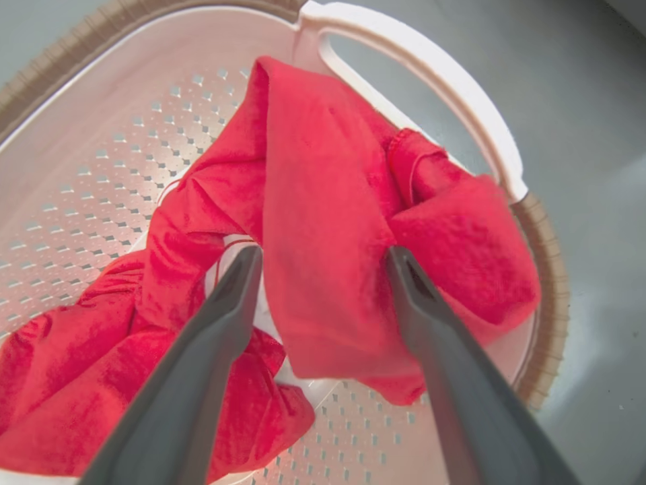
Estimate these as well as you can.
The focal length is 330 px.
[request] Quick one: depth of the surface at (170, 90) in cm?
[reply] 18.0 centimeters.
[request] the depth at the surface at (577, 218) in cm?
[reply] 28.6 centimeters.
[request] checking depth order, the surface at (113, 65) or the surface at (578, 78) nearer the camera?
[reply] The surface at (113, 65).
[request] Let me check the distance from the surface at (575, 426) to the surface at (433, 123). In cm, please.
[reply] 30.2 centimeters.
[request] Find the distance between the surface at (578, 78) and the surface at (113, 65). In cm, please.
[reply] 37.5 centimeters.
[request] camera to the surface at (613, 354) distance pls
In cm, please.
[reply] 28.6 centimeters.
